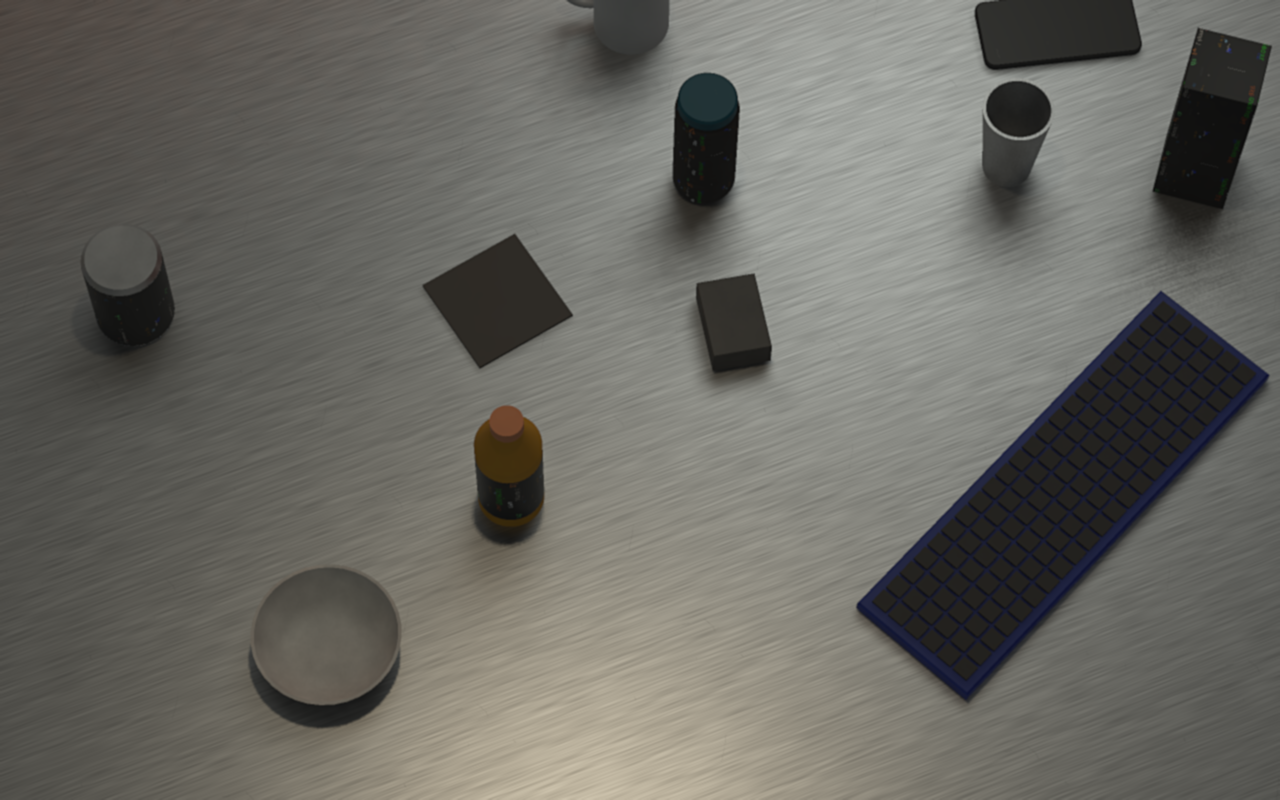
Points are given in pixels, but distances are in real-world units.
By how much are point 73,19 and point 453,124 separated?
39.2cm

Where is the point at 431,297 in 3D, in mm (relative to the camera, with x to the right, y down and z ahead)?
(-196, -96, 3207)

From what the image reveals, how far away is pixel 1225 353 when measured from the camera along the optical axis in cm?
317.3

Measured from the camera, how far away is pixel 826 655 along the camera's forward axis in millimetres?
3057

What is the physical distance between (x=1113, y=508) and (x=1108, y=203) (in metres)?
0.327

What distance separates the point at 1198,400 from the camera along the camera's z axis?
10.341 ft

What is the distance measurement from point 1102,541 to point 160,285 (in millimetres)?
889

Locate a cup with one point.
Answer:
(1014, 129)

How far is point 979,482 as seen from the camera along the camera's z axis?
3117mm

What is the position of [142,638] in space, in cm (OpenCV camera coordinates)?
(-44.6, 21.4, 305.9)

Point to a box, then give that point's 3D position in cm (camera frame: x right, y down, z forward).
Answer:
[1211,117], at (52.3, -25.8, 312.4)

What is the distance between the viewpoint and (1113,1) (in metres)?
3.351

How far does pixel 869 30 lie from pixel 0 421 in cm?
92.0

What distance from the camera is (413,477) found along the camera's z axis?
10.269 ft

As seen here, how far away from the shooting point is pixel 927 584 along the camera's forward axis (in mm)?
3070

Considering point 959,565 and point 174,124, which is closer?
point 959,565

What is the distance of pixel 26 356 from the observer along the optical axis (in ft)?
10.435
